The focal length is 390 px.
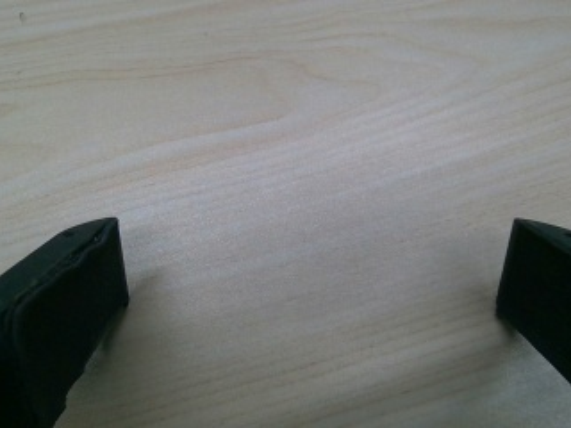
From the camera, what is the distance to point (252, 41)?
0.456ft

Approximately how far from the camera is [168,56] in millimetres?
135

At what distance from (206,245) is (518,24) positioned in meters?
0.139

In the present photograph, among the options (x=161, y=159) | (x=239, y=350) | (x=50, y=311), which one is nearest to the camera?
(x=50, y=311)

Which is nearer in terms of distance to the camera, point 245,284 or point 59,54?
point 245,284

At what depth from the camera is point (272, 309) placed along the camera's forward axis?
0.319 ft

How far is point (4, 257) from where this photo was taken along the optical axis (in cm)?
10.2

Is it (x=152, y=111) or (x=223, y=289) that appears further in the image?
(x=152, y=111)

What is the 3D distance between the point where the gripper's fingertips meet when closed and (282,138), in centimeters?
3.3

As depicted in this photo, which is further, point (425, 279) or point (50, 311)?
point (425, 279)

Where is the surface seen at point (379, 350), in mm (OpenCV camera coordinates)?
(22, 33, 93)

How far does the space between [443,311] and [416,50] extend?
0.092m

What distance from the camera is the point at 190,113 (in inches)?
4.90

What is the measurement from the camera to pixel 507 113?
0.125m

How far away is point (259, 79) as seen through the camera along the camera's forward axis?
0.430 feet

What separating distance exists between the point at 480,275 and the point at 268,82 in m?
0.087

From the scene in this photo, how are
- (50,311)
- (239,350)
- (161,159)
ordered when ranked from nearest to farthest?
(50,311)
(239,350)
(161,159)

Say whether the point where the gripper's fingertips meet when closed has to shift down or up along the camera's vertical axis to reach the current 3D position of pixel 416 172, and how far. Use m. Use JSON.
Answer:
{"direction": "up", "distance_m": 0.020}

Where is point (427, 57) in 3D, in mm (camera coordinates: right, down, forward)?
(50, -55, 136)

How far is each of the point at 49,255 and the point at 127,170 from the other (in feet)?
0.169

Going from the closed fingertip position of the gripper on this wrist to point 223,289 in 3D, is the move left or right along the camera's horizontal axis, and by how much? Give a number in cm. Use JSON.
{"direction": "left", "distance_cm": 2.3}

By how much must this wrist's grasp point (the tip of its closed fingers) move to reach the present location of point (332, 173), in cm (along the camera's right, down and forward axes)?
(0.7, -1.9, 0.1)

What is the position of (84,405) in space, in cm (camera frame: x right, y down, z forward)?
(-4.6, 4.4, 8.7)

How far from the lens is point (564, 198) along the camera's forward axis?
0.367 feet

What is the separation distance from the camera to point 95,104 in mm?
126

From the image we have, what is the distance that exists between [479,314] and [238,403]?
0.063 metres

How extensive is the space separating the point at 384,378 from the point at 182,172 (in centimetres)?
7.8
